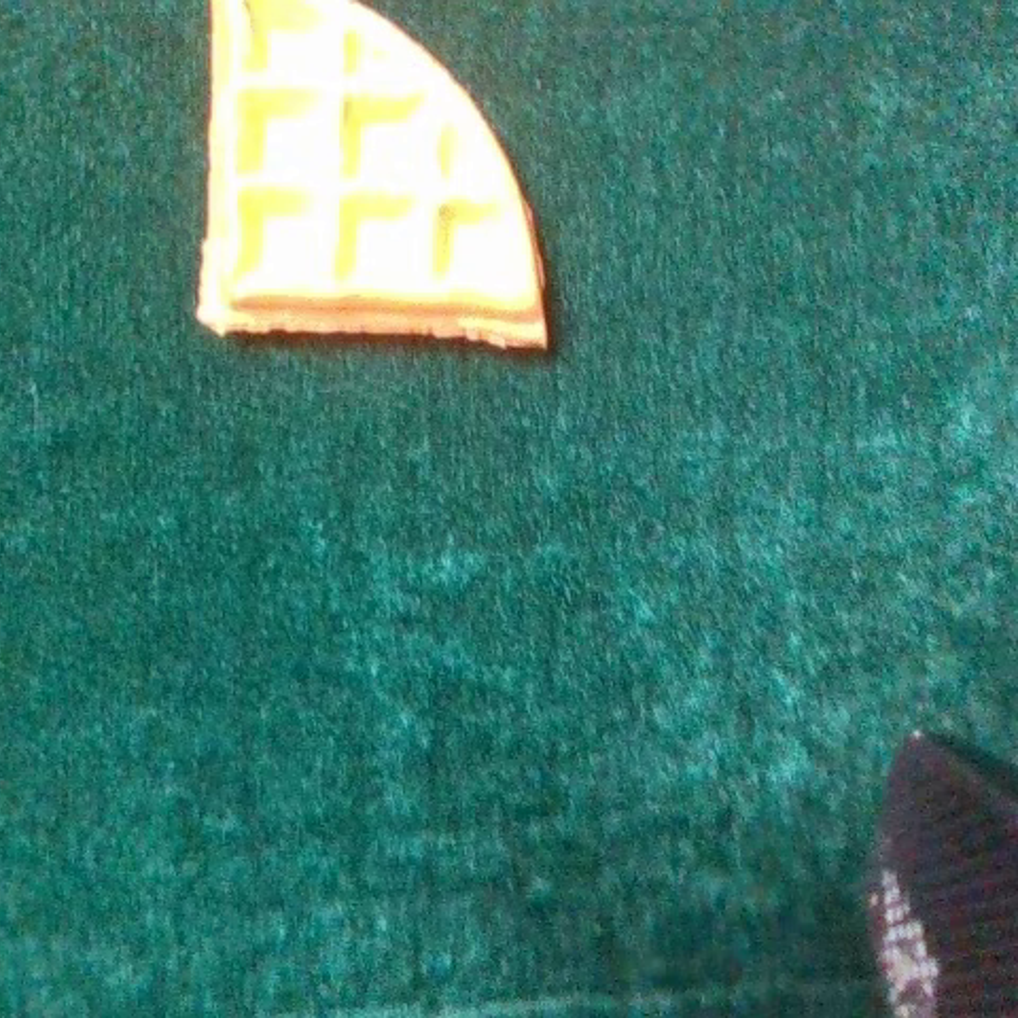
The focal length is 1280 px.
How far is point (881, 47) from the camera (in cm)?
33.9
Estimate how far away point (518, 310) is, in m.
0.308
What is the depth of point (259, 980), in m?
0.341
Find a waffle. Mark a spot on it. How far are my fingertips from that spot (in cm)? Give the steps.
Where the fingertips would meet: at (388, 830), depth ≈ 12.4 cm
Waffle: at (365, 200), depth ≈ 30.5 cm
Forward = object depth - fingertip depth = 30.5 - 12.4 = 18.1 cm
Right of the fingertips ≈ 0.0 cm
Down from the fingertips ≈ -10.5 cm
Straight-line distance = √(forward² + right² + down²) = √(18.1² + 0.0² + (-10.5)²) = 20.9 cm
